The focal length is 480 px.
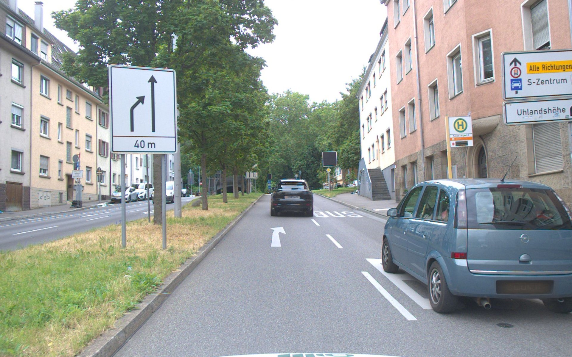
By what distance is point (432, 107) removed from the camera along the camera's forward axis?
71.2 ft

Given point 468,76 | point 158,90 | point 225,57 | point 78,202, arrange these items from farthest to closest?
1. point 78,202
2. point 468,76
3. point 225,57
4. point 158,90

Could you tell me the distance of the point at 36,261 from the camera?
770 centimetres

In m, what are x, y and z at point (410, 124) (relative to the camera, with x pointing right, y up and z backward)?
(6.26, 2.56, -25.07)

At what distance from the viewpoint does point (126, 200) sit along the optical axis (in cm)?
4706

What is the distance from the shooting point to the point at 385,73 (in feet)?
115

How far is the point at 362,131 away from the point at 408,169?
2459 centimetres

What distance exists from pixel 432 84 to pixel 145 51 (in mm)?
13410

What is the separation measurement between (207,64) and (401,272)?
8.71 metres

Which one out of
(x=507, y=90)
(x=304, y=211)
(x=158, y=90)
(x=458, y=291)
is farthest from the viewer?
(x=304, y=211)

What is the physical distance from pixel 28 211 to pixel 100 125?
53.9ft

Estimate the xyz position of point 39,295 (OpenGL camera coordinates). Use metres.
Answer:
(-2.75, -1.26, -5.27)

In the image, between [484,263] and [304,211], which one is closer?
[484,263]

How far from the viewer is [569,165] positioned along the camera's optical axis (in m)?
11.4

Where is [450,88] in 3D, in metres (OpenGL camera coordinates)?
(5.84, 3.02, -17.53)

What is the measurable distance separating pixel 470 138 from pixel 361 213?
1060 centimetres

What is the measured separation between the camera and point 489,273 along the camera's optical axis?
4908 mm

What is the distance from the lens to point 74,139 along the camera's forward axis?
1696 inches

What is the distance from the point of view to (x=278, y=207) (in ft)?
68.9

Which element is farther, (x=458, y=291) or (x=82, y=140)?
(x=82, y=140)

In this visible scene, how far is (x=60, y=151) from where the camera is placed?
39940 mm

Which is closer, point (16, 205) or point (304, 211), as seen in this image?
point (304, 211)

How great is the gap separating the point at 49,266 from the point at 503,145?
1290cm
